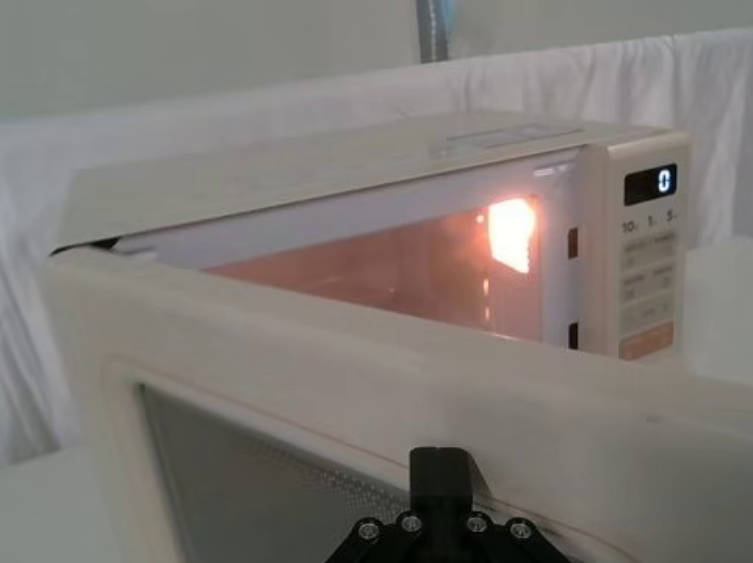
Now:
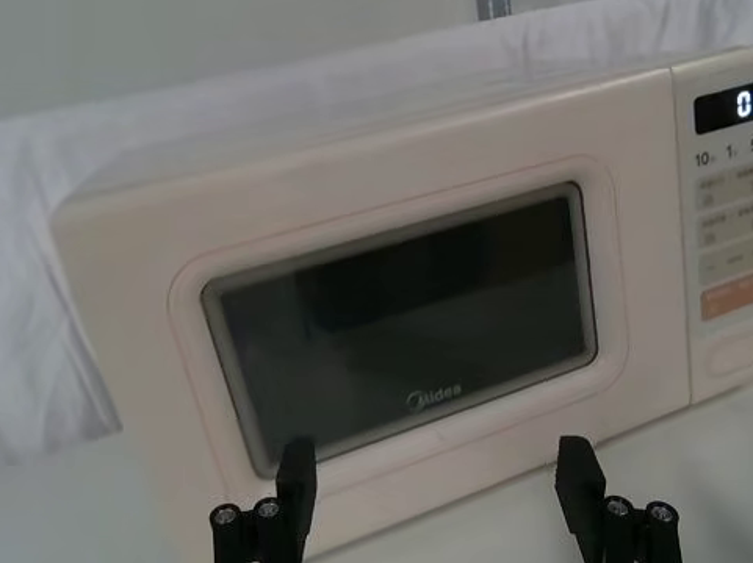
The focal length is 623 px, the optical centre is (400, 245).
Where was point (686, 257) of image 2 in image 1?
[609, 310]
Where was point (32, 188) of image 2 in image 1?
out of view
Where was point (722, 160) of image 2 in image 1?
[644, 228]
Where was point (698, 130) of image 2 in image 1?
[626, 202]
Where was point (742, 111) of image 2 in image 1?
[662, 187]
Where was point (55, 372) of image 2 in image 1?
out of view
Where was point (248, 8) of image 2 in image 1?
[195, 24]
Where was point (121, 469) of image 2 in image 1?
[59, 493]
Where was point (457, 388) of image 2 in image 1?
hidden
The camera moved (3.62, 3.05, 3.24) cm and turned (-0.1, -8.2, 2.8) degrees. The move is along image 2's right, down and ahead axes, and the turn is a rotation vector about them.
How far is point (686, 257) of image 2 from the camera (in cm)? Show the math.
Same point in image 1: (609, 310)
Lens distortion: small
Corrected for the turn = (609, 310) rotated by (0.1, 8.2, -2.8) degrees = (717, 300)
Shift in y = 300 - 257 = 43 px
Pixels from centre = 300 - 245 = 55 px
Depth = (focal length × move down - pixels from centre × move ahead) / shift = (623 × 3.05 - 55 × 3.24) / 43 = (1900.15 - 178.2) / 43 = 1721.95 / 43 = 40.0 cm
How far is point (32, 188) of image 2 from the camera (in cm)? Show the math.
Same point in image 1: out of view, so can't triangulate
Estimated depth ≈ 57.6 cm
